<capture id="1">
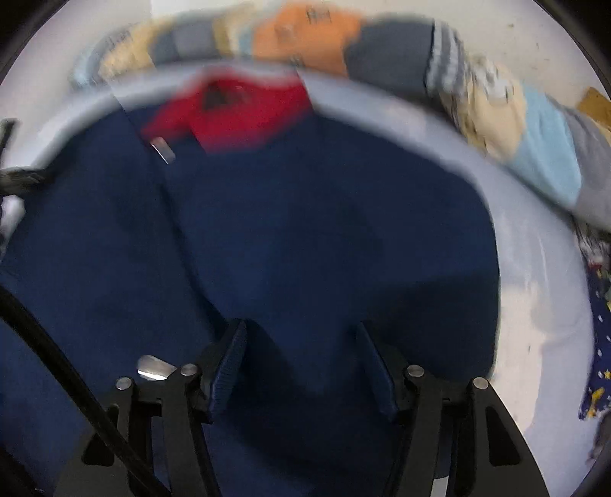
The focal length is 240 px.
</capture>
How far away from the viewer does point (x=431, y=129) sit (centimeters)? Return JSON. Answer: {"value_cm": 26.8}
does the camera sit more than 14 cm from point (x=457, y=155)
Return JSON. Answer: {"value": true}
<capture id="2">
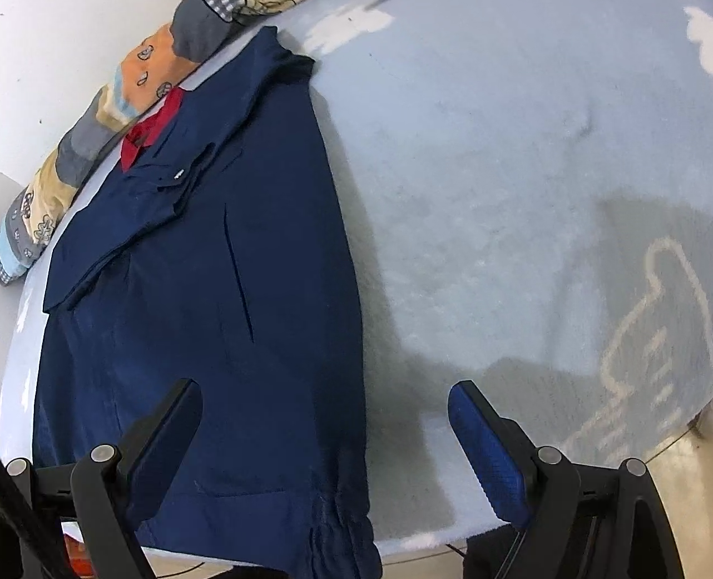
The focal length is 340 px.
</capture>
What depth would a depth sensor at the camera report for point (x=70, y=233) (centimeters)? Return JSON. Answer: {"value_cm": 45.3}
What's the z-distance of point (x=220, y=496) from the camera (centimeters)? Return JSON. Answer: {"value_cm": 16.8}
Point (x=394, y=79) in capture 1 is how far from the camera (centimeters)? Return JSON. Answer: {"value_cm": 23.3}
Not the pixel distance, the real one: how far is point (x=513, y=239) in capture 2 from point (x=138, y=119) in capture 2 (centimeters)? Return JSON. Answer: {"value_cm": 84.0}
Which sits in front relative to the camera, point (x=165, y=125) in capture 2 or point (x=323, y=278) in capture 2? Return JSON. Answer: {"value": "point (x=323, y=278) in capture 2"}
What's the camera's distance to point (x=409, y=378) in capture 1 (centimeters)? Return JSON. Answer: {"value_cm": 7.0}
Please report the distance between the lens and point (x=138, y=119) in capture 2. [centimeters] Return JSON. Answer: {"value_cm": 61.7}
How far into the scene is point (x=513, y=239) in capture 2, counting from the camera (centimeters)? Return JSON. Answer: {"value_cm": 16.1}
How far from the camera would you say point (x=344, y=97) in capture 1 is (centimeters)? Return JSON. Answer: {"value_cm": 28.6}
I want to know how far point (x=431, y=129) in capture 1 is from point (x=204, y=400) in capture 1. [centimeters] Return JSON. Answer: {"value_cm": 39.0}
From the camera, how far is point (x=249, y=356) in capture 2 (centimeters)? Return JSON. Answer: {"value_cm": 19.5}
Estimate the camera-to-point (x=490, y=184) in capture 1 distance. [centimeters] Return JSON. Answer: {"value_cm": 23.6}
